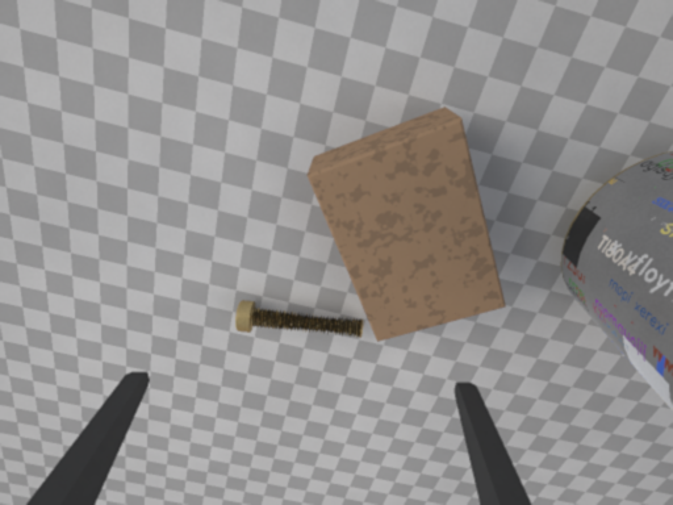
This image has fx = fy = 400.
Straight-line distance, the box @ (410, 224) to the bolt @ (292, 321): 6.5 centimeters.
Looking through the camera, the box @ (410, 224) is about 12.0 centimeters away.
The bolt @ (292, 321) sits 15.7 centimeters from the camera.
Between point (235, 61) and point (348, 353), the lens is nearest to point (235, 61).
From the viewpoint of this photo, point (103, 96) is 13.0 centimeters away.
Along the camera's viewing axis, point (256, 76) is 12.5 centimeters out.
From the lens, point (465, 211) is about 11.8 centimeters away.
